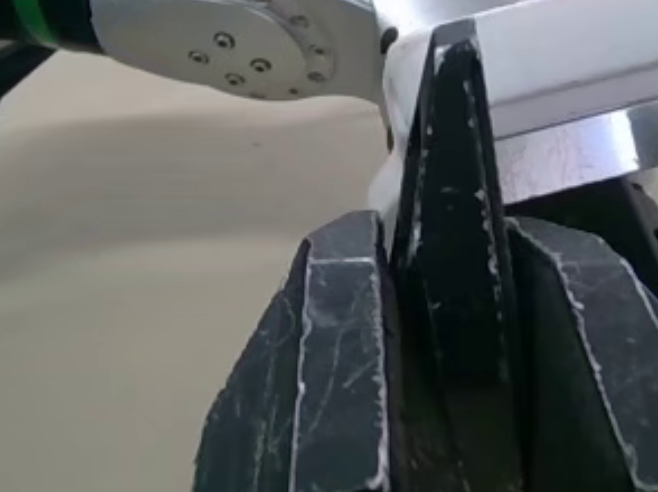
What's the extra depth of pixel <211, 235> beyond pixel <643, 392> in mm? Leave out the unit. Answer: 205
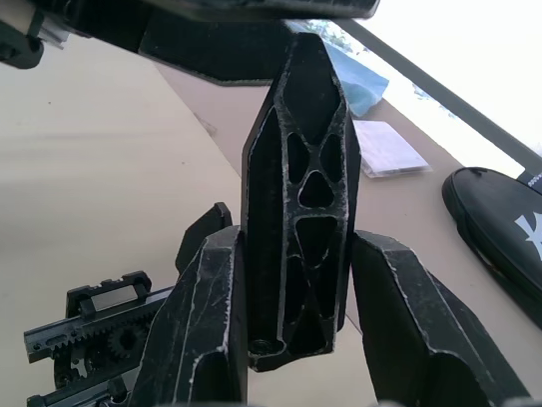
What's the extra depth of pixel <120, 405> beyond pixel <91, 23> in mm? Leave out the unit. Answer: 30
